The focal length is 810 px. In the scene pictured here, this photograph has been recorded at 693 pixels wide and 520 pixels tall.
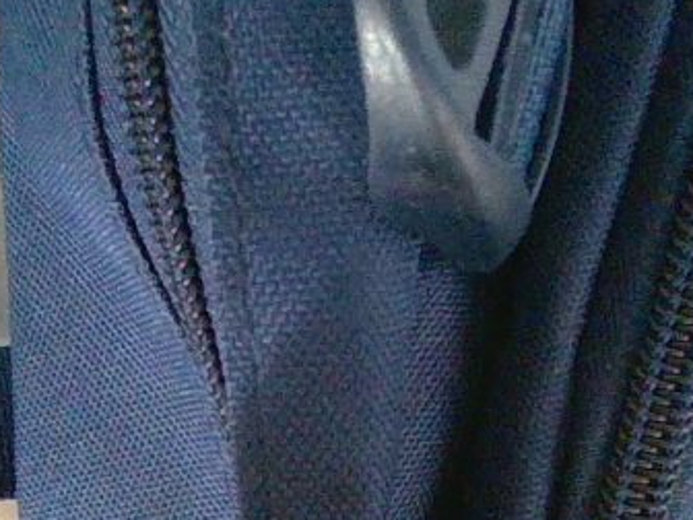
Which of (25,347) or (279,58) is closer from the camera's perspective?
(279,58)

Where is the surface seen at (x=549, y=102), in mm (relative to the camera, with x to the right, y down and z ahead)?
(21, -16, 87)

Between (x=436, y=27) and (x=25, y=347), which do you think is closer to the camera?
(x=436, y=27)

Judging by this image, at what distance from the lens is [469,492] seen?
94 millimetres

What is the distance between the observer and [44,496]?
3.93 inches

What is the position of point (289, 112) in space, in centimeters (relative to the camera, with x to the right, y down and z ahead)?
(-0.5, -1.3, 7.2)

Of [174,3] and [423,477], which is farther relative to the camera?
[423,477]

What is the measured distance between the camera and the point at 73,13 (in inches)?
3.08

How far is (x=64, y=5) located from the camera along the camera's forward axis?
3.11 inches

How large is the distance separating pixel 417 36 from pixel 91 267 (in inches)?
1.66

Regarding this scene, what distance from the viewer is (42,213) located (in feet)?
0.298

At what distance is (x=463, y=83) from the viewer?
0.257ft

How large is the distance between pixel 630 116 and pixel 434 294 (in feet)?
0.090

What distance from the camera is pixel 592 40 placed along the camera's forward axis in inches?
3.55

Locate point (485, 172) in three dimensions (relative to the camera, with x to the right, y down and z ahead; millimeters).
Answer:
(13, -8, 79)

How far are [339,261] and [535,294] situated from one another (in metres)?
0.028

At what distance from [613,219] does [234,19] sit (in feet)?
0.151

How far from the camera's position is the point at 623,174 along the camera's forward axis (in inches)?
3.51

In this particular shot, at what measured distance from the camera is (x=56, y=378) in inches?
3.75

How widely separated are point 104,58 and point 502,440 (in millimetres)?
58
